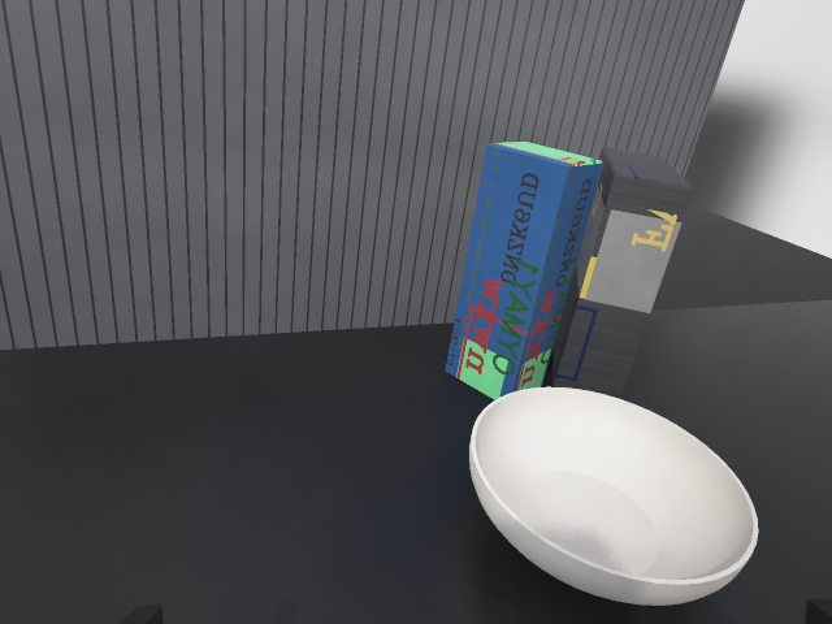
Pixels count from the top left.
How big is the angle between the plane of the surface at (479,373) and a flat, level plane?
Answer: about 90°
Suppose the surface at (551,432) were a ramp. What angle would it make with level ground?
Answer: about 42°
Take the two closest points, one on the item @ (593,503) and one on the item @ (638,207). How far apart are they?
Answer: about 0.04 meters
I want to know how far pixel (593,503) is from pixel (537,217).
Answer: about 0.11 meters
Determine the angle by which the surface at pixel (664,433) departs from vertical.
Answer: about 8°
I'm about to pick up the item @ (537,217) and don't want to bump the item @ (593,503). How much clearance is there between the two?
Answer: about 0.02 meters
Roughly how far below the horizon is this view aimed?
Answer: about 25°
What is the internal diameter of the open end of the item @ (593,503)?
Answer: about 0.09 meters
